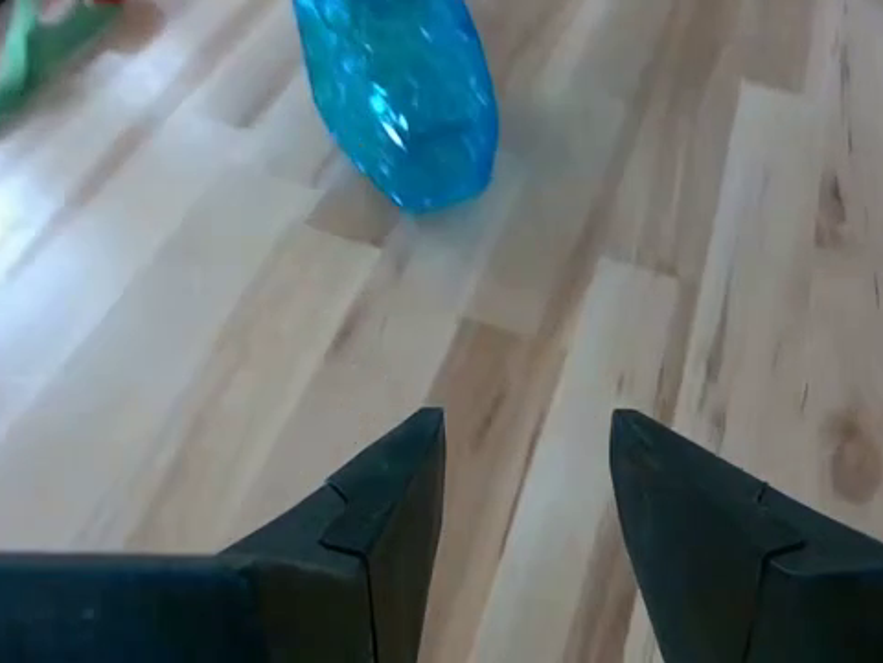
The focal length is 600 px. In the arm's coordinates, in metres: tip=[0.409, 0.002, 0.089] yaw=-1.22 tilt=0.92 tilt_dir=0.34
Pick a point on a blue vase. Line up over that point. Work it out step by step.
Blue vase: pixel (403, 93)
Spot straight below the gripper: (508, 563)
Offset right in the picture ≈ -0.039 m
Offset up in the picture ≈ 0.157 m
Picture right, in the arm's axes = (cos(yaw), sin(yaw)) = (cos(-1.22), sin(-1.22)) = (0.344, -0.939)
Picture up, in the arm's axes = (-sin(yaw), cos(yaw)) = (0.939, 0.344)
Move = offset right × picture right + offset up × picture up = -0.039 × (0.344, -0.939) + 0.157 × (0.939, 0.344) = (0.134, 0.091) m
Goal = tip + move = (0.409, 0.002) + (0.134, 0.091) = (0.543, 0.093) m
Distance to move = √(0.134² + 0.091²) = 0.162 m
Lined up already (within 0.02 m)? 0.162 ≥ 0.02, so no
